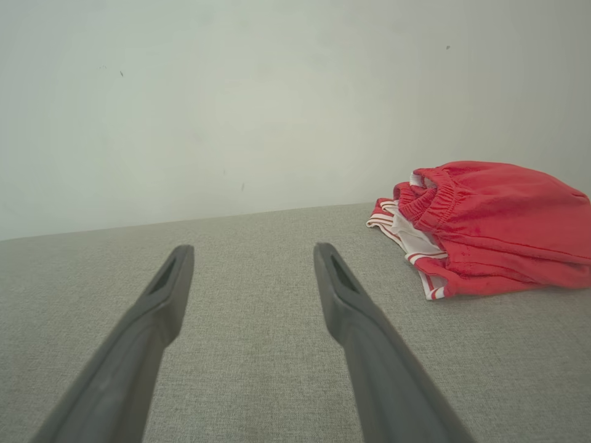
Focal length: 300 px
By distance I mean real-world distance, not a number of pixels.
A straight line from pixel (324,130) to pixel (221,79) would be 21 cm long.
The range from the camera to pixel (221,79) is 56 cm.
Of pixel (414,339) and pixel (423,26), the more distant from the viewpoint is pixel (423,26).
